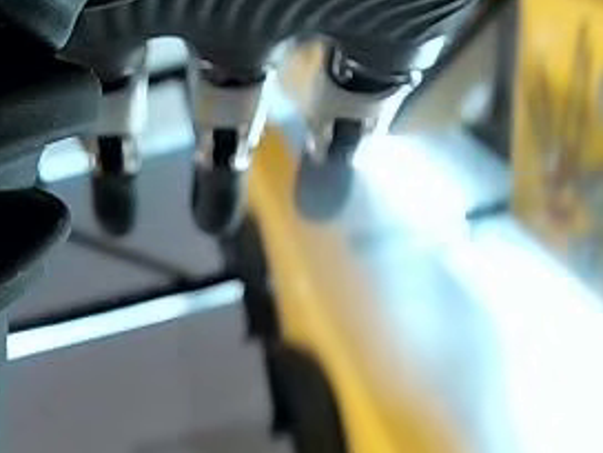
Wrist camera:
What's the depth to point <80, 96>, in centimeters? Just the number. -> 7.0
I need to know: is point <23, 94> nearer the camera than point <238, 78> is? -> yes
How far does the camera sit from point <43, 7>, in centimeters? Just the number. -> 6.5
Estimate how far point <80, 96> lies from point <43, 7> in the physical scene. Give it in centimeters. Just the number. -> 0.9
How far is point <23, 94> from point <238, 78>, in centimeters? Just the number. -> 10.3
